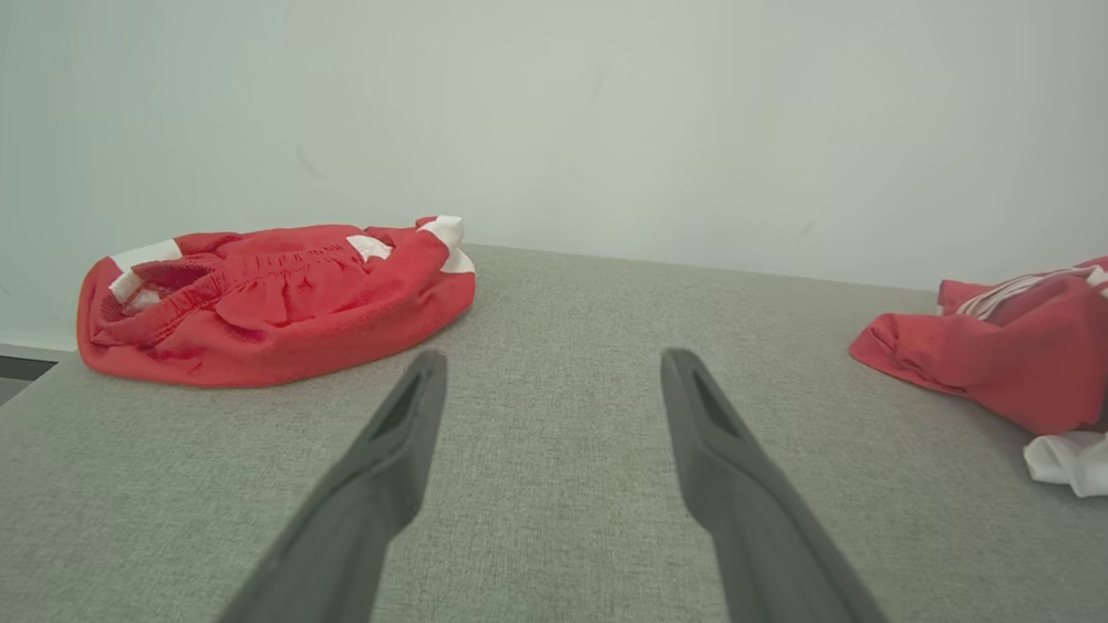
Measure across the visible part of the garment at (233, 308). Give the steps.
Actual size ≈ 24.2 cm
Endpoints: (78, 320), (474, 292)
Size in the image = sqrt((474 - 78)^2 + (320 - 292)^2) = 397 px
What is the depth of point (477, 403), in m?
0.281
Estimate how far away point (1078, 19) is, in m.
0.508
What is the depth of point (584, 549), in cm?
21.8
